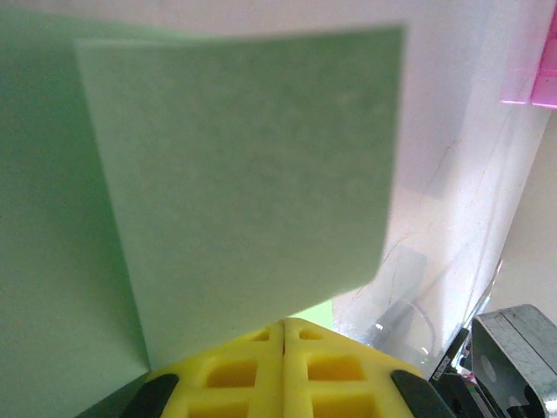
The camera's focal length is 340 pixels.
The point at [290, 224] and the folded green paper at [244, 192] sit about seventeen millimetres from each other.
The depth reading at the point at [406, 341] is two hundred twenty-six millimetres.
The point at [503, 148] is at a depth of two hundred seventy millimetres.
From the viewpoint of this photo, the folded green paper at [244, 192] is sixty-five millimetres away.
